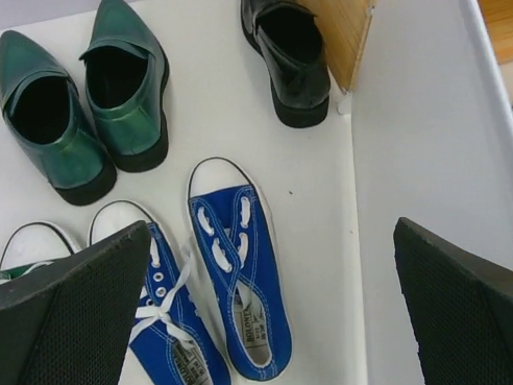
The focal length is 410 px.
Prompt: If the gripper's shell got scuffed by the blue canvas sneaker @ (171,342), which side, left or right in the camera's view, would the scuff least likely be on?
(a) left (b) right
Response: b

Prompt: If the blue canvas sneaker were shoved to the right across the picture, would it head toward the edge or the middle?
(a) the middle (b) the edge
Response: a

